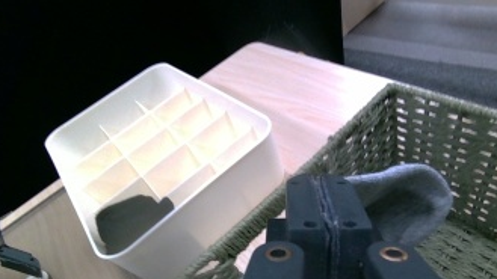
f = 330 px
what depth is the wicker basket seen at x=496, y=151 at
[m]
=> 0.213
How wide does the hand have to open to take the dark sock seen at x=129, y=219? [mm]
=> 35
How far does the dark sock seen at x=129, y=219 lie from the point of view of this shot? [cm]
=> 28.4
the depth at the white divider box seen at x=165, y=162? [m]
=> 0.385
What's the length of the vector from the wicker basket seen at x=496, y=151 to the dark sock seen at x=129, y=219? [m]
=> 0.288
